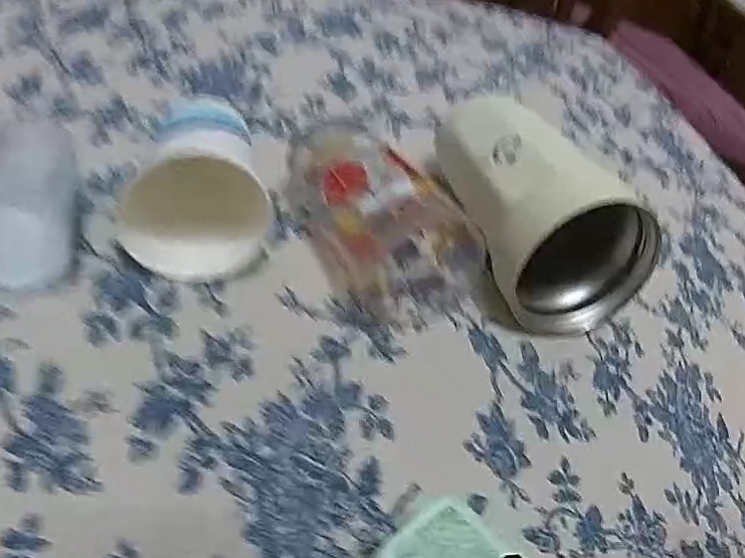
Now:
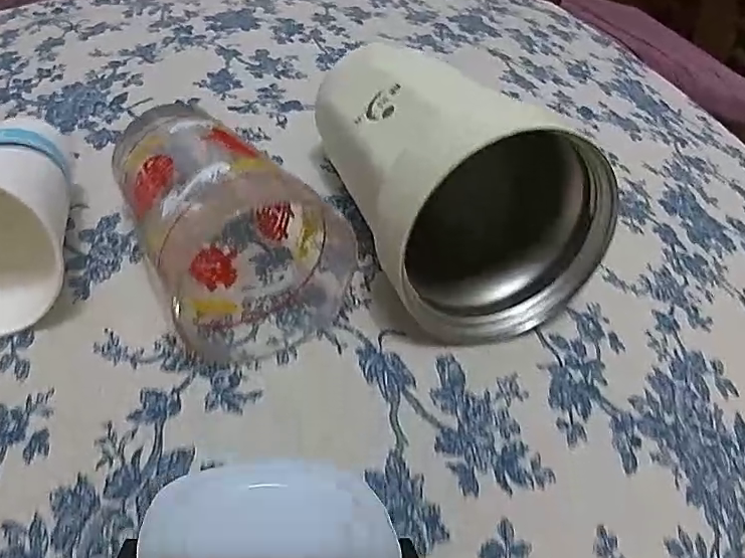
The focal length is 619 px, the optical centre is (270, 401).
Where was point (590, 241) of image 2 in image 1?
[634, 275]
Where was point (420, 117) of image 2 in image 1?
[541, 172]
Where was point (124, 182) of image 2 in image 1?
[297, 169]
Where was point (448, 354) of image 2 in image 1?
[527, 340]
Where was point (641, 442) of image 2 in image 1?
[652, 422]
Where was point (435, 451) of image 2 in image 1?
[521, 406]
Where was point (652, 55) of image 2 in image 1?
[683, 100]
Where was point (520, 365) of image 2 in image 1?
[574, 355]
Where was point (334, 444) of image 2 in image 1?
[456, 393]
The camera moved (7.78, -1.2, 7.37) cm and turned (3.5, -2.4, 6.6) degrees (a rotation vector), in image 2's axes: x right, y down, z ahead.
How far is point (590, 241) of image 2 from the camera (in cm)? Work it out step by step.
In image 1: (634, 275)
Lens distortion: too large to triangulate
Depth ≈ 21.3 cm
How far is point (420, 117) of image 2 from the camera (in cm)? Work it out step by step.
In image 1: (541, 172)
Lens distortion: too large to triangulate
Depth ≈ 19.7 cm
